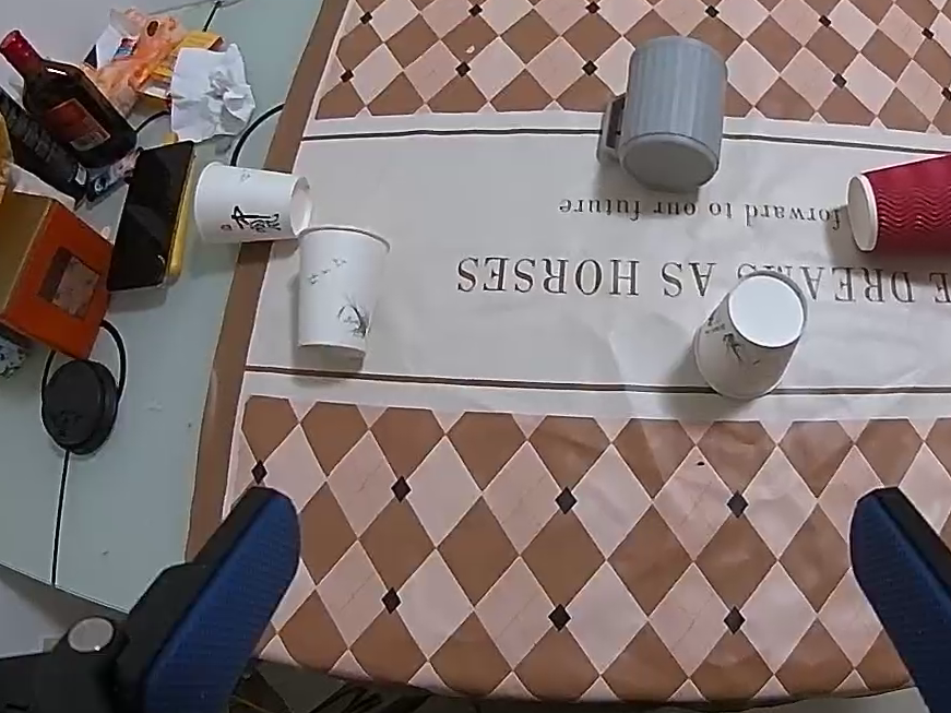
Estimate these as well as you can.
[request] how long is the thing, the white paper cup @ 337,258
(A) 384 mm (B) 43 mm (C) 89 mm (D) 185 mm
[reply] C
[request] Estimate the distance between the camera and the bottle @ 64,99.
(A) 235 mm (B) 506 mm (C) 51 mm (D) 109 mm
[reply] B
